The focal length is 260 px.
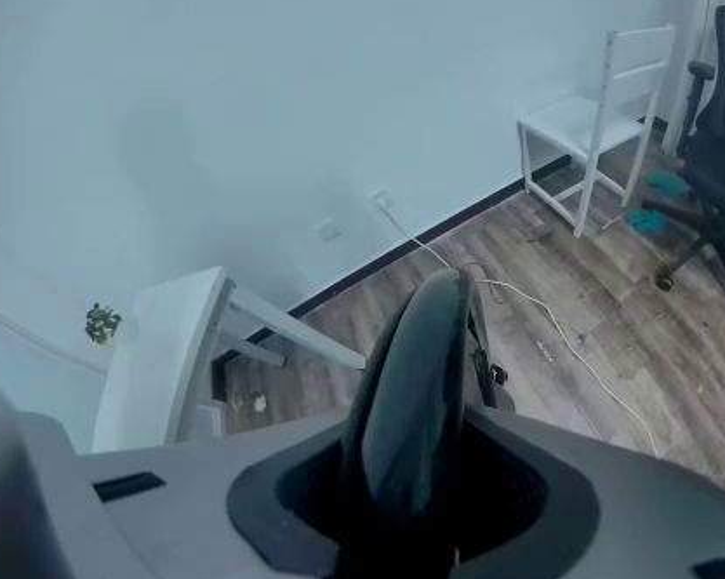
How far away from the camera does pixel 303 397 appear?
1.25 meters

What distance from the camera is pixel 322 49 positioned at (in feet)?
1.98

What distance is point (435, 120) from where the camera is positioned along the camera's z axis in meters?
0.83

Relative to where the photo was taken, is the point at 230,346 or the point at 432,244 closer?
the point at 230,346

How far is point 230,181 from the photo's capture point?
85.8 cm

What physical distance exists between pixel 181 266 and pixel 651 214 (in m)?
2.13

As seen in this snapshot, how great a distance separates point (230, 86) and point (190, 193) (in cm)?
39.3

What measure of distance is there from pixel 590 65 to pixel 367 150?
1127mm

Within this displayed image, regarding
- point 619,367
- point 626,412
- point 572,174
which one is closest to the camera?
point 626,412

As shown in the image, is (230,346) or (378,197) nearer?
(378,197)

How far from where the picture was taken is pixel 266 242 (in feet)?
3.57

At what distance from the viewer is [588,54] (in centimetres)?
61.4

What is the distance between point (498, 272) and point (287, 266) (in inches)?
37.55

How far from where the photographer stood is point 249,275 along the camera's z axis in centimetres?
119.4

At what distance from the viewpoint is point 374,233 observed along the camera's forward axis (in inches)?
47.01

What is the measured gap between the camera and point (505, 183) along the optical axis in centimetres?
111.8

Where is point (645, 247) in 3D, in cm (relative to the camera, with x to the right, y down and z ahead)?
(121.1, -17.1, 71.4)

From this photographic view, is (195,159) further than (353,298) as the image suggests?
No

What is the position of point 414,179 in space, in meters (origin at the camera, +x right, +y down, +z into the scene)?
(0.206, -0.458, 1.018)

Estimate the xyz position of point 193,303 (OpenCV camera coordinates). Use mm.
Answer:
(-395, 35, 584)

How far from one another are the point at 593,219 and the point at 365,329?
1224 mm

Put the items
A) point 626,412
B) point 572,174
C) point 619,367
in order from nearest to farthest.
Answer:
point 626,412 < point 619,367 < point 572,174

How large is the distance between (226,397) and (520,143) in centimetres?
212.5
